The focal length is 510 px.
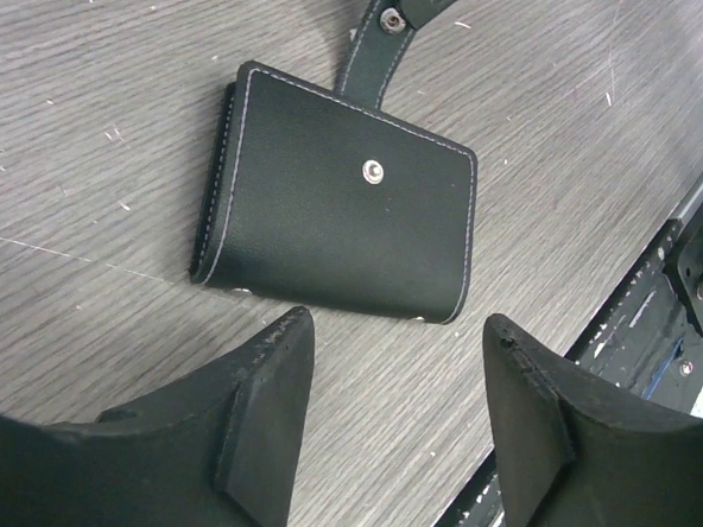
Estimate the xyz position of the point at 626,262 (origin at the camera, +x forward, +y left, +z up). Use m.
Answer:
(0.305, -0.172, 0.000)

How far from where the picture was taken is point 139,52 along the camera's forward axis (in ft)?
0.563

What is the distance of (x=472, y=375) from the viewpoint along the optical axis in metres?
0.234

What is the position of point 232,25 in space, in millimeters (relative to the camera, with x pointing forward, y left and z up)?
(188, 42, 85)

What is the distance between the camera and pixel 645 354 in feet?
1.006

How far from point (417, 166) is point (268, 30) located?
7.5 centimetres

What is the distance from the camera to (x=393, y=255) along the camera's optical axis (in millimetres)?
189

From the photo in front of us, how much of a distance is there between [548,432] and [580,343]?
0.751 ft

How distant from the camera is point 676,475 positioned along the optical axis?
0.045 metres

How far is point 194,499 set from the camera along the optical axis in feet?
0.215

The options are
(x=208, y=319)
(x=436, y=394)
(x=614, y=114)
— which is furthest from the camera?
(x=614, y=114)

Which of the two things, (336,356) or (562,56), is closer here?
(336,356)

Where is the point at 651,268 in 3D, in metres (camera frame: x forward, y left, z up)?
(0.318, -0.197, -0.004)

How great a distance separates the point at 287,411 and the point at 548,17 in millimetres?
272

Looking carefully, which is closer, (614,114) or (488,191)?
(488,191)

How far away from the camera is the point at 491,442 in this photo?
237 millimetres

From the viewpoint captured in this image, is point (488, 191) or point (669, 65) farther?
point (669, 65)

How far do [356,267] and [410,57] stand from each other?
0.354 feet

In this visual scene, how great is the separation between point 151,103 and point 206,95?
0.060ft

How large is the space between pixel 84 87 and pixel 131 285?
0.203ft

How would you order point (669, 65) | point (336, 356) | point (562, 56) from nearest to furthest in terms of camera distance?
1. point (336, 356)
2. point (562, 56)
3. point (669, 65)

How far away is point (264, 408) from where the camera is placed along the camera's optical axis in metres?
0.095

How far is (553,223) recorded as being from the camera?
10.68 inches
